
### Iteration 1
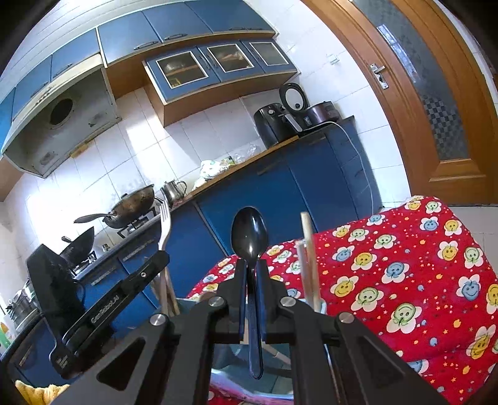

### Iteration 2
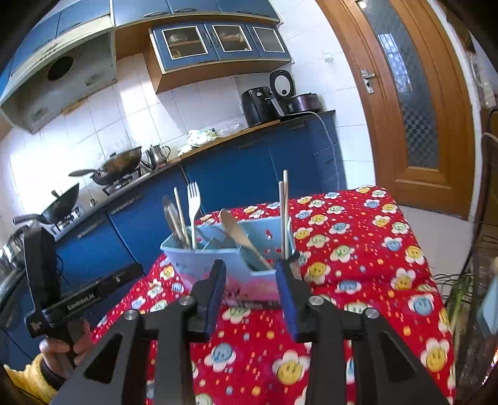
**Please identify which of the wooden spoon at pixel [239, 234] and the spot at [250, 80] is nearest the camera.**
the wooden spoon at pixel [239, 234]

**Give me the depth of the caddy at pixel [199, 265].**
~9.3 inches

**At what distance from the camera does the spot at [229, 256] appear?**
~8.2 inches

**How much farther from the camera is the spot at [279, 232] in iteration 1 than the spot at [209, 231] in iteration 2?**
23.0 inches

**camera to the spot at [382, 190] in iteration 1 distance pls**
~48.8 inches

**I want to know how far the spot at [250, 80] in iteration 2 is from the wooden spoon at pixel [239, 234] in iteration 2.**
~64.4 inches

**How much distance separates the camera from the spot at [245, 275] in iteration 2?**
~8.5 inches

